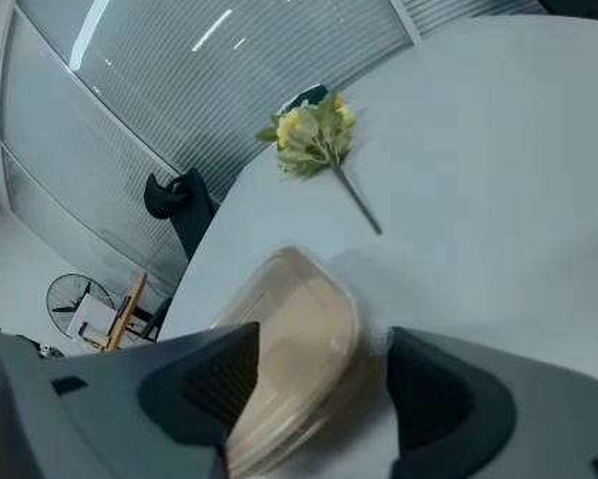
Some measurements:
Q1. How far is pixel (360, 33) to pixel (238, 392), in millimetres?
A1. approximately 843 millimetres

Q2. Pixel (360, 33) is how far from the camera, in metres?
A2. approximately 0.483 metres

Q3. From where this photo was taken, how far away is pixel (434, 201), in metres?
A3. approximately 0.149 metres

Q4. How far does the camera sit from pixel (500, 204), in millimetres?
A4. approximately 107 millimetres

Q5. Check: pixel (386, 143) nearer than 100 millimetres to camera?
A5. no

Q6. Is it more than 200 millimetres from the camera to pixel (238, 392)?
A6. no

